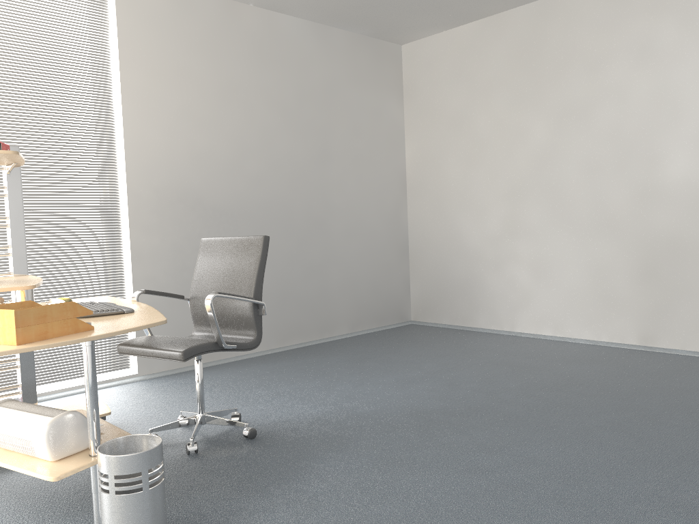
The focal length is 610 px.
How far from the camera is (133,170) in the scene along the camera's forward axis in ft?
14.6

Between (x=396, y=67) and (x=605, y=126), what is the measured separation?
7.74ft

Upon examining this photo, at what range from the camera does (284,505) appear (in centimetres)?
236

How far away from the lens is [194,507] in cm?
237

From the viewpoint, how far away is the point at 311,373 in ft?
14.8

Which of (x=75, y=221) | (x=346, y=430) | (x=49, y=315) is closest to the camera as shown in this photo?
(x=49, y=315)

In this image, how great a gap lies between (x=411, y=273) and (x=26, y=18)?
4184 millimetres

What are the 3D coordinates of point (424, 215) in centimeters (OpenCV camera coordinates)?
(80, -49, 639)

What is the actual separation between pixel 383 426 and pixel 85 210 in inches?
103

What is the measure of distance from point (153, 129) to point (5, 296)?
157cm

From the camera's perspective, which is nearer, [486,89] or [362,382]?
[362,382]

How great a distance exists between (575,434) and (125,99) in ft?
12.1

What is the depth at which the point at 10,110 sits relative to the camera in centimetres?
396

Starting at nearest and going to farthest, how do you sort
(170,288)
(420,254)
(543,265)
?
(170,288), (543,265), (420,254)

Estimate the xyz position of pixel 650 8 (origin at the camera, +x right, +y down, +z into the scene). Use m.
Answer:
(2.31, -1.94, 4.64)

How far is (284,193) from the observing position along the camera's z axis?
5.41m

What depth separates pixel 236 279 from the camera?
129 inches

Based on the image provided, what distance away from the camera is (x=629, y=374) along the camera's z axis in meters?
4.09

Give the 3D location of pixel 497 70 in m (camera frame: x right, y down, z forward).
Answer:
(1.38, -1.78, 5.64)

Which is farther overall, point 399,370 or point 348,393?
point 399,370

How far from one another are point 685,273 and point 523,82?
84.4 inches

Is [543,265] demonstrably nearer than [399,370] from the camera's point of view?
No

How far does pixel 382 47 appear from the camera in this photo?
20.5 feet
